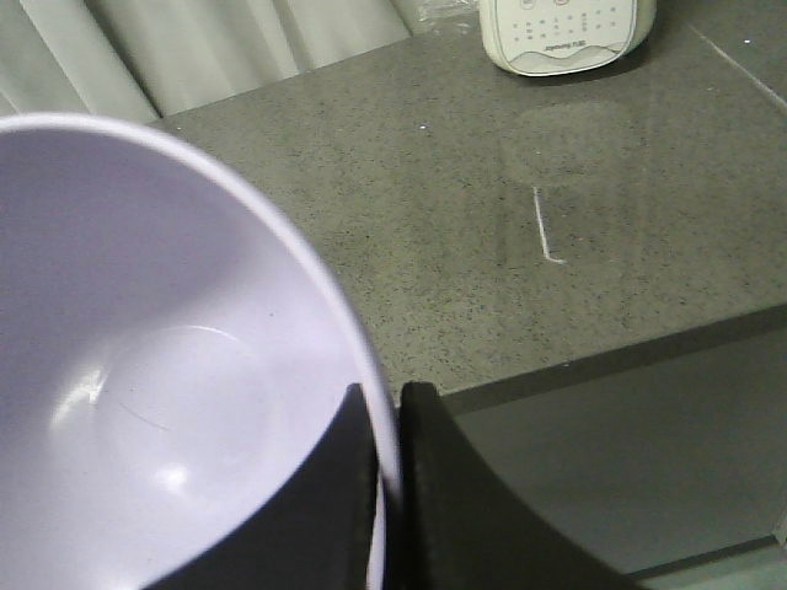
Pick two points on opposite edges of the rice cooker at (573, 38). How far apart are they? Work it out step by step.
Actual size: about 18.6 cm
Opposite edges: (482, 38), (644, 38)
Size in pixels = 644 - 482 = 162 px
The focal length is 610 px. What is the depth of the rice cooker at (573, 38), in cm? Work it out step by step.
Distance from the camera = focal length * actual size / size in pixels = 610 * 18.6 / 162 = 70.0 cm
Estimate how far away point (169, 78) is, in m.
0.953
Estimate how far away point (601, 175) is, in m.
0.625
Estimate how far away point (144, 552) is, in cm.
15.6
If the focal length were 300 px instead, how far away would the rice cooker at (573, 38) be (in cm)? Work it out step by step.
Distance from the camera = focal length * actual size / size in pixels = 300 * 18.6 / 162 = 34.4 cm
